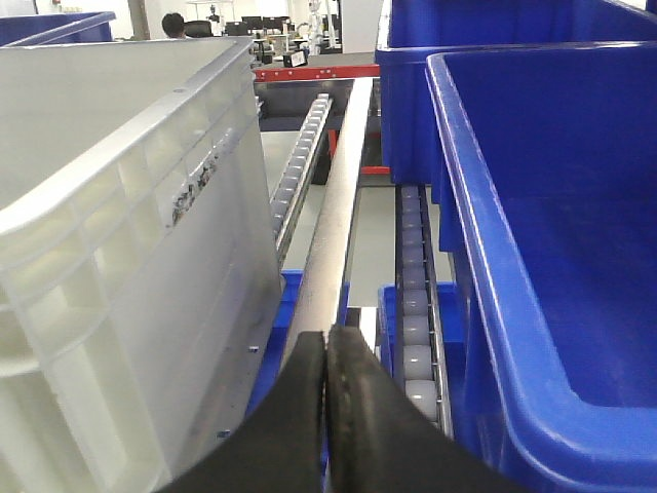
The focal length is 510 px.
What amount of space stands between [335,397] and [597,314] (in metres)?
0.41

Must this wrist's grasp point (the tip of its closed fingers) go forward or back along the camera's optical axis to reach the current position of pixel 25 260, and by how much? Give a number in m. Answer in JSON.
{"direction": "forward", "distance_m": 0.043}

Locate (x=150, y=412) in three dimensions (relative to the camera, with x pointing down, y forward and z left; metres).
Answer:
(0.087, 0.244, 0.085)

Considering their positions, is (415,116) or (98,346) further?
(415,116)

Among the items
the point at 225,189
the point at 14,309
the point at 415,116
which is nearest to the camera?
the point at 14,309

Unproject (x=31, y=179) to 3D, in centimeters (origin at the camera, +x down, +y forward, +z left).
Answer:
(-4.3, 44.8, 25.9)

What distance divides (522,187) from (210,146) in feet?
1.42

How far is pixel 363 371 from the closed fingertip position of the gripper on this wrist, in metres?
0.03

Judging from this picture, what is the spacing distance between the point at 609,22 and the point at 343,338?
2.694 feet

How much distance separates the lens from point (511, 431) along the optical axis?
0.15 m

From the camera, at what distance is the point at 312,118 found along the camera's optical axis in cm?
92.3

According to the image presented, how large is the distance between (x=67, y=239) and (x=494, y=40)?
2.985 feet

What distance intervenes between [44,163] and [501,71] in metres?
0.46

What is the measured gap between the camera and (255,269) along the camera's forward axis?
1.385 ft

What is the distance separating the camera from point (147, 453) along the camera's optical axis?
240 mm

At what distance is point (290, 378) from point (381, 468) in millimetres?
31

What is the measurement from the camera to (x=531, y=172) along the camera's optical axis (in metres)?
0.60

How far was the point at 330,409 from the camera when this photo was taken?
0.11m

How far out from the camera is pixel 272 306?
17.61 inches

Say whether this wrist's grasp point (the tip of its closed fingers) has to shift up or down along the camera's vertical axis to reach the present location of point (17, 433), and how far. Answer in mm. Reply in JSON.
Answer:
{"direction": "down", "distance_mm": 47}

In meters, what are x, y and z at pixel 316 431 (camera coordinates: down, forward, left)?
(0.031, 0.078, 0.002)

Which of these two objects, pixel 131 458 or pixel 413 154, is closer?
pixel 131 458

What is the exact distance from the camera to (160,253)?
0.24 m

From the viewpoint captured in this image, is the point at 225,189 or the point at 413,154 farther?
the point at 413,154

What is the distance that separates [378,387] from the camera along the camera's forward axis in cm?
8.9

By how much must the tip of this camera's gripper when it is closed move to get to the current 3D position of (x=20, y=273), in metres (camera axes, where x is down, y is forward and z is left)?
(-0.016, 0.046, 0.100)

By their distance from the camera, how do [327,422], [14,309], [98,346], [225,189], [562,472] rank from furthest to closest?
1. [225,189]
2. [98,346]
3. [14,309]
4. [562,472]
5. [327,422]
